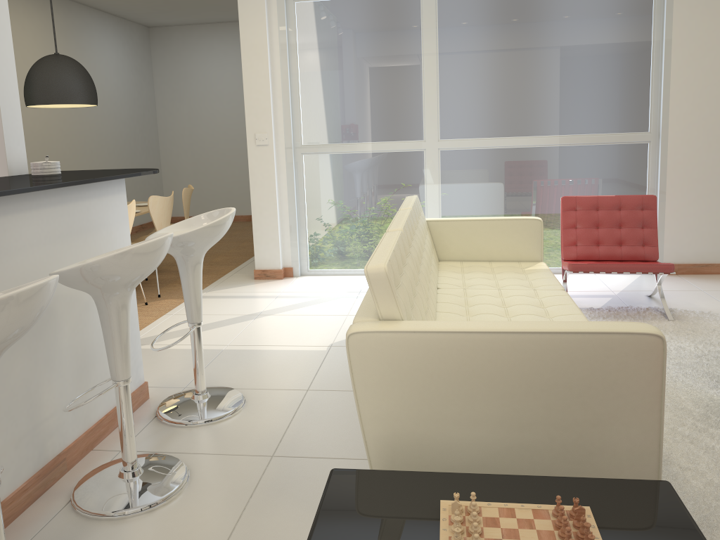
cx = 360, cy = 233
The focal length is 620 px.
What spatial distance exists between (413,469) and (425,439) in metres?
0.11

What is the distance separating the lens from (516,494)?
1610 mm

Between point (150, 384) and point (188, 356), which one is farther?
point (188, 356)

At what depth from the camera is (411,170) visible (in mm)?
5837

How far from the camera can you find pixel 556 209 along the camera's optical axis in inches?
225

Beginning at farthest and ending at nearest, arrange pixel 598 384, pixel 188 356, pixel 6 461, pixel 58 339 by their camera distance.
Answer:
pixel 188 356
pixel 58 339
pixel 6 461
pixel 598 384

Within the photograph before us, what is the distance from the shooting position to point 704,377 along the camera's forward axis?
130 inches

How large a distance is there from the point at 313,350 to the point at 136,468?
1640mm

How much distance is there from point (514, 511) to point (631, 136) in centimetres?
475

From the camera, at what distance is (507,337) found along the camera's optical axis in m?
1.92

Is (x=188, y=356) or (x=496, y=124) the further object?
(x=496, y=124)

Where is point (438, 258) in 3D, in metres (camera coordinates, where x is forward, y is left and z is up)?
(4.40, -0.55, -0.18)

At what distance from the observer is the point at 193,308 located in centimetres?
308

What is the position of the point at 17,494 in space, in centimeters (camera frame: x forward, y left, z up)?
(231, 127, -97)

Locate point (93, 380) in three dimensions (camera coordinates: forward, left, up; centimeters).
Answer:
(284, 121, -67)

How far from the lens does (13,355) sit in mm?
2317

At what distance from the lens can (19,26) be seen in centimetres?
699

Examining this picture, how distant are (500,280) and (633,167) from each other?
100 inches

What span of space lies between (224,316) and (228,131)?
592cm

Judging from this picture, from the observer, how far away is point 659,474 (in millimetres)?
1923

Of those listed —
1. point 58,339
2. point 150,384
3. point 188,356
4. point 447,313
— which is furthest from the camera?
point 188,356

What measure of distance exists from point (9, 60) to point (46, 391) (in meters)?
1.79

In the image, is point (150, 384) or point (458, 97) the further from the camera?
point (458, 97)
